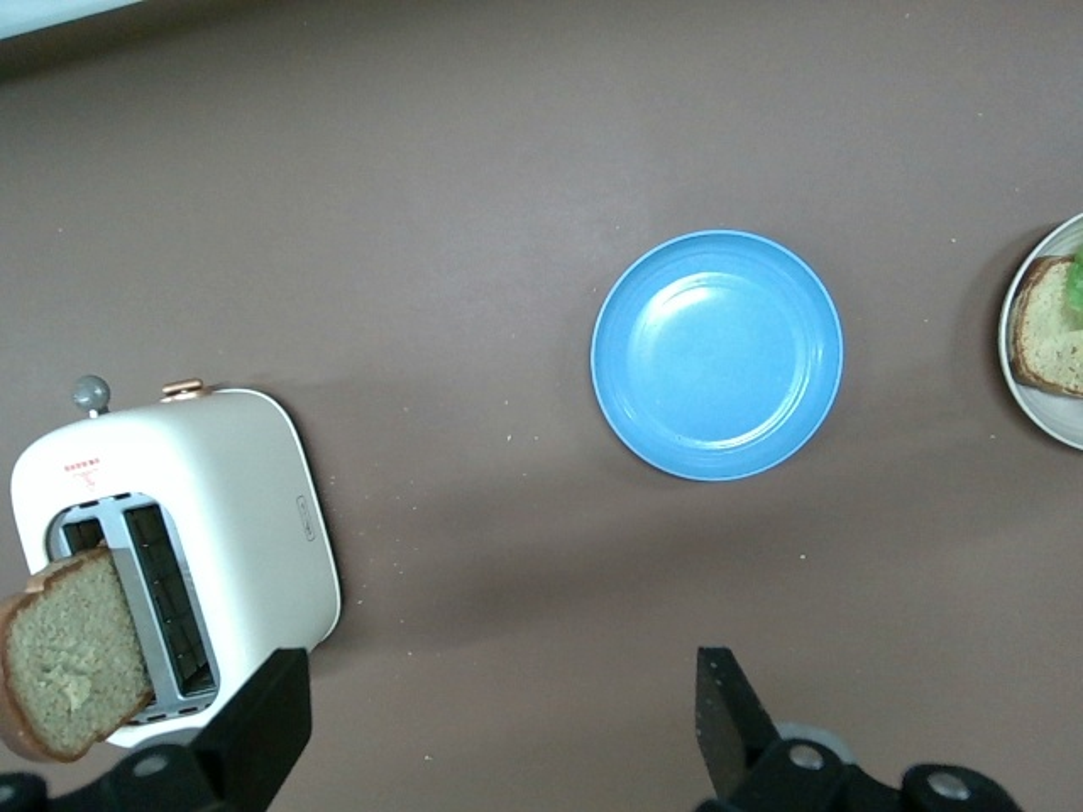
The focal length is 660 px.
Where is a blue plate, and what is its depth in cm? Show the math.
Pixel: (716, 354)
Opposite edges: (717, 230), (717, 479)
Apparent span = 479 - 230 = 249 px
Real span ≈ 19.8 cm
Depth = focal length * real span / apparent span = 660 * 19.8 / 249 = 52.5 cm
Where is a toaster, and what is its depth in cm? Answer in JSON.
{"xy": [193, 486], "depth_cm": 40.9}
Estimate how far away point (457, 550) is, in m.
0.568
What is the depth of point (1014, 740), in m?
0.566
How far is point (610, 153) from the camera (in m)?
0.528
